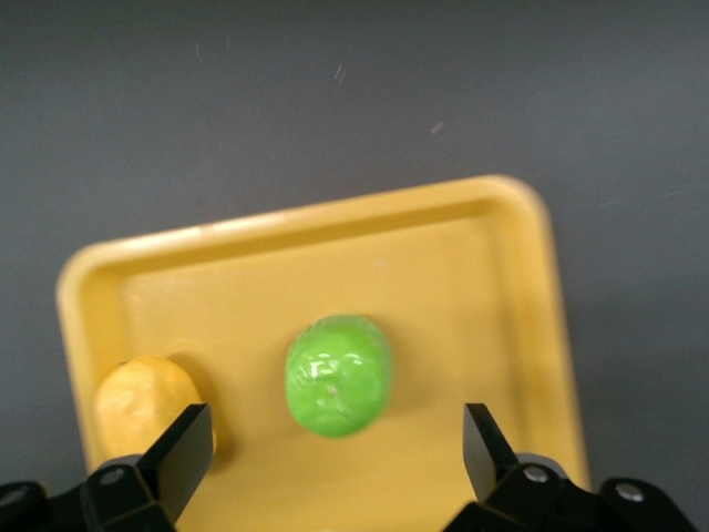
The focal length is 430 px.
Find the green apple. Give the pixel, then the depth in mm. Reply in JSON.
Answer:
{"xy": [338, 375], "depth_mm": 234}

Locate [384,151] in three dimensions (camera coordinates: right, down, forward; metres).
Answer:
(0.020, -0.083, 0.307)

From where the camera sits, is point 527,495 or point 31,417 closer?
point 527,495

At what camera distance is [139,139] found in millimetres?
313

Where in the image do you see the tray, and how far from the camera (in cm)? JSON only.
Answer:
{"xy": [465, 299], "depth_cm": 30.5}

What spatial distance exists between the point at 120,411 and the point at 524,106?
1.085 feet

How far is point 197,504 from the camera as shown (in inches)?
12.46

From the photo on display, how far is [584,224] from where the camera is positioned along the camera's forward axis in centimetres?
30.3

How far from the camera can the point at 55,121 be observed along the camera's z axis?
315 millimetres

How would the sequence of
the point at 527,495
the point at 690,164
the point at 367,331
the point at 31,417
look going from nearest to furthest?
1. the point at 527,495
2. the point at 367,331
3. the point at 690,164
4. the point at 31,417

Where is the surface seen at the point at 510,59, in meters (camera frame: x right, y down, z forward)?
(0.108, -0.148, 0.302)

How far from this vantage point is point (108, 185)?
31.5cm

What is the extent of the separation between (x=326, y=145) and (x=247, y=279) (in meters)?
0.11

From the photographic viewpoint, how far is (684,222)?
11.83 inches

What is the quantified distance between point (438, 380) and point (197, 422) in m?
0.20

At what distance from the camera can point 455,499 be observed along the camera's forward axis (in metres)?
0.31

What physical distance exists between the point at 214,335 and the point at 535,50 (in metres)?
0.31

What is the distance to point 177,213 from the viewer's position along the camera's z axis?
31.4 centimetres

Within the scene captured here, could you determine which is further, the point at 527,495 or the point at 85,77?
the point at 85,77
